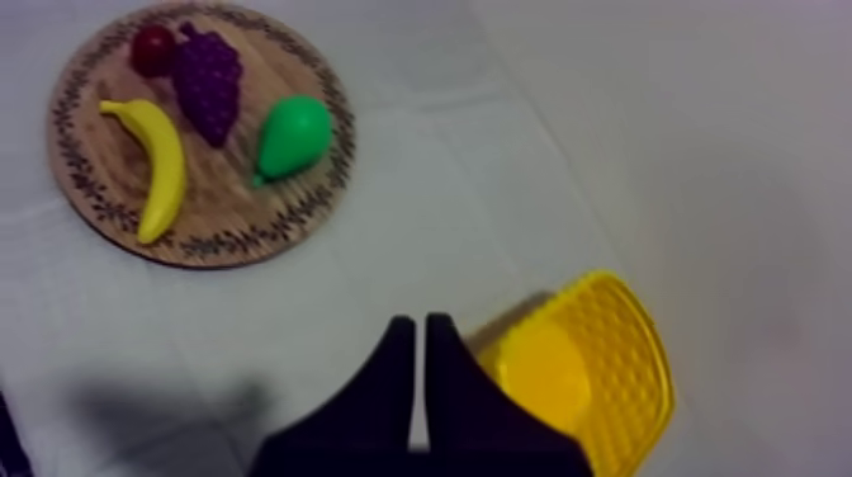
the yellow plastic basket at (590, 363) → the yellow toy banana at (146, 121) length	19.2 inches
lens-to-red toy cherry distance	14.2 inches
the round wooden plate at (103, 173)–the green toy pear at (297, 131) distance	6.7 inches
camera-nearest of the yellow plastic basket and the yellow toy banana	the yellow toy banana
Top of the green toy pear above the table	2.2 inches
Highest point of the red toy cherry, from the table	1.5 inches
